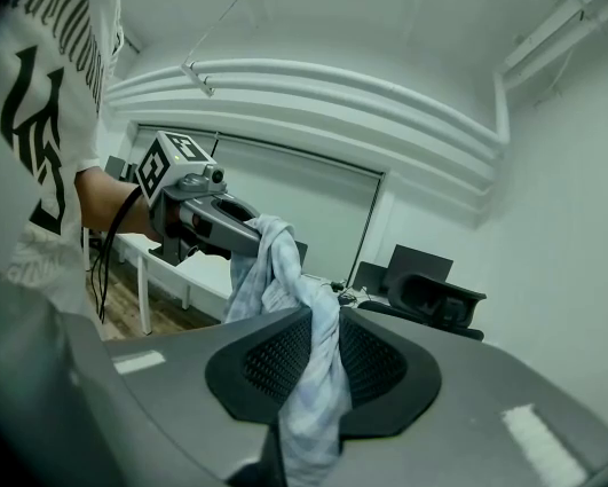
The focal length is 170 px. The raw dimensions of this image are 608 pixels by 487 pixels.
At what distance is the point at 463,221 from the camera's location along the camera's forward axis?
1185 millimetres

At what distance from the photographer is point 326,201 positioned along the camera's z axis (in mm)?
1541

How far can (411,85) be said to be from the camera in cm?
100.5

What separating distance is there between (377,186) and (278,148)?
3.290ft

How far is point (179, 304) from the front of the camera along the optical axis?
1.609 meters

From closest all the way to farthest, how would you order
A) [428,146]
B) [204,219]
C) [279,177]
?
[204,219] → [428,146] → [279,177]

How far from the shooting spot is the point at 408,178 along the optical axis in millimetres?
1224

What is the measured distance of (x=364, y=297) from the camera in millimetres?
1254

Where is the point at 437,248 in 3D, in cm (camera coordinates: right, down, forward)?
(116.8, 6.2, 125.7)

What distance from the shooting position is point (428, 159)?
1.126 m

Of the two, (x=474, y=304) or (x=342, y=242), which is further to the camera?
(x=342, y=242)

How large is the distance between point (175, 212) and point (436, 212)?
5.494ft

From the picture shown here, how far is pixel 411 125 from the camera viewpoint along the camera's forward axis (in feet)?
2.764

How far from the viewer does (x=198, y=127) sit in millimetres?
1571

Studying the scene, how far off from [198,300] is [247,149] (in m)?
1.595

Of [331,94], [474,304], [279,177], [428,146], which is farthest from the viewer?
[279,177]

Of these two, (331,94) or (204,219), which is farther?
(331,94)

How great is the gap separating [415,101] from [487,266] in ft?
4.871

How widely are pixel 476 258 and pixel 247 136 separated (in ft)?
8.272

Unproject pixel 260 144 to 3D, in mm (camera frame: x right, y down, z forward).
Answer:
(-450, -951, 1543)

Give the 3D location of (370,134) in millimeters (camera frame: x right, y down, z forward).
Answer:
(507, -861, 1145)

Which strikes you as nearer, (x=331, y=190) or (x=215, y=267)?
(x=215, y=267)

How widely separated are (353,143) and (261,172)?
902 millimetres
